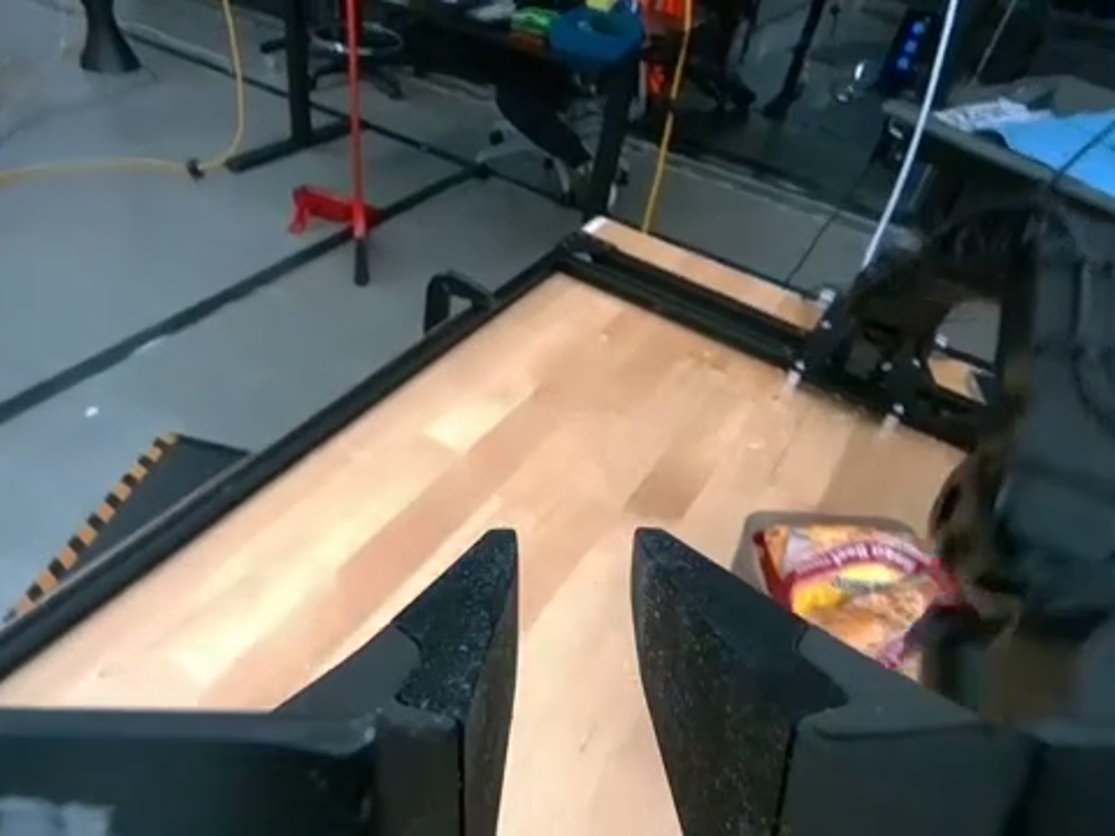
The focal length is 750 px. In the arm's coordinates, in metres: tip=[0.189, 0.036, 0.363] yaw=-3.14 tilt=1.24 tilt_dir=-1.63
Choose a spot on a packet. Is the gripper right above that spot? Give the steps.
Packet: at (849, 570)
Spot straight below the gripper: below the picture
Gap right in the picture ≈ 0.268 m
Gap up in the picture ≈ 0.250 m
Picture right, in the arm's axes = (cos(yaw), sin(yaw)) = (cos(-3.14), sin(-3.14)) = (-1.000, -0.002)
Picture up, in the arm's axes = (-sin(yaw), cos(yaw)) = (0.002, -1.000)
Move = gap right * picture right + gap up * picture up = 0.268 * (-1.000, -0.002) + 0.250 * (0.002, -1.000) = (-0.268, -0.251) m
New position = tip + move = (0.189, 0.036) + (-0.268, -0.251) = (-0.079, -0.215) m
Length of the move = sqrt((-0.268)^2 + (-0.251)^2) = 0.367 m
Lined up (within 0.02 m)? 0.367 >= 0.02, so no
